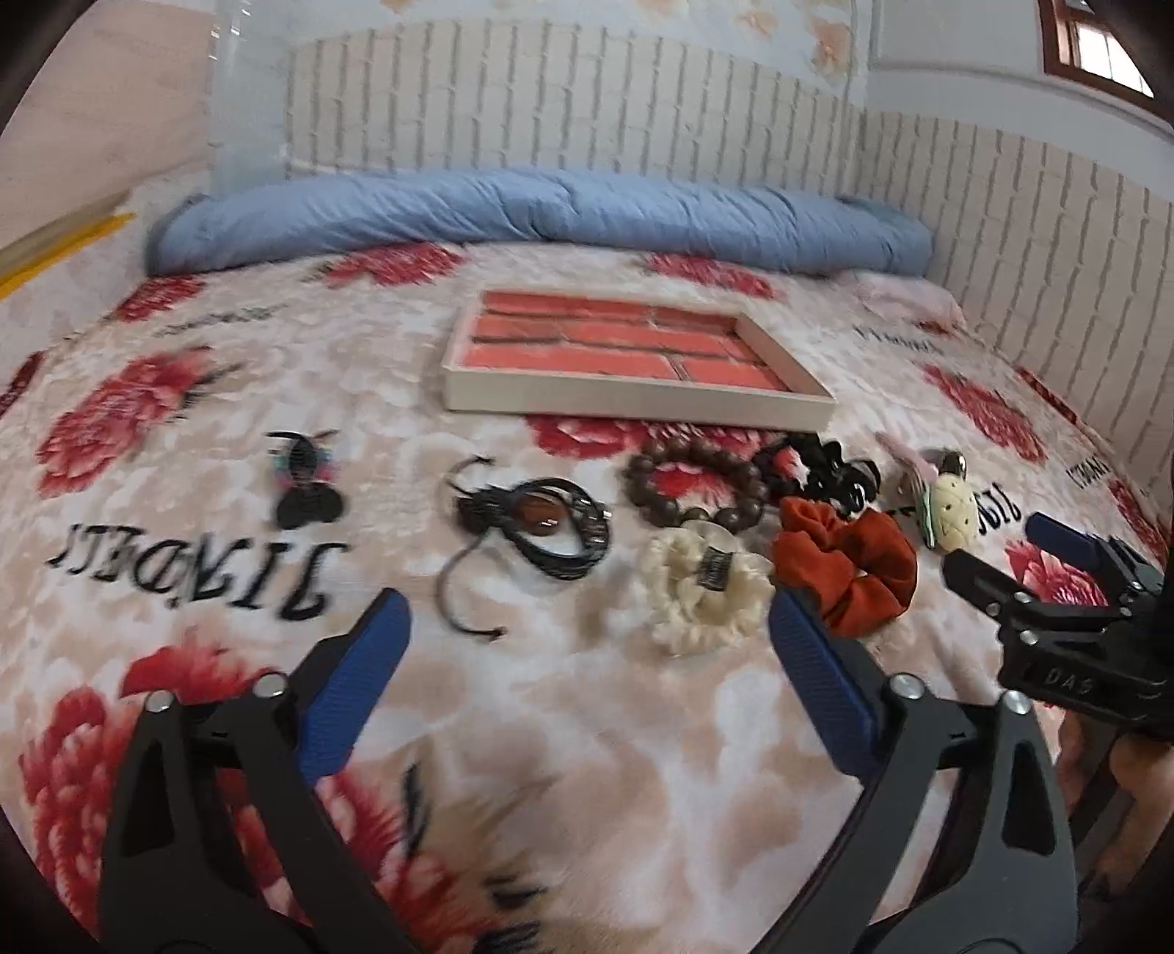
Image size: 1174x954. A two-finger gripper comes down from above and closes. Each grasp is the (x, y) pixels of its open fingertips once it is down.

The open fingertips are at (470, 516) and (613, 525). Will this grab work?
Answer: No

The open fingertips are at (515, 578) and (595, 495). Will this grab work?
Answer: Yes

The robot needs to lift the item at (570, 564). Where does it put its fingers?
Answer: [[481, 562], [586, 481]]

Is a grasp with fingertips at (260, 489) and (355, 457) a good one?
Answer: Yes

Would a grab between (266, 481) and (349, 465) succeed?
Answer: Yes

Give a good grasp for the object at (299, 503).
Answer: [[269, 480], [348, 465]]

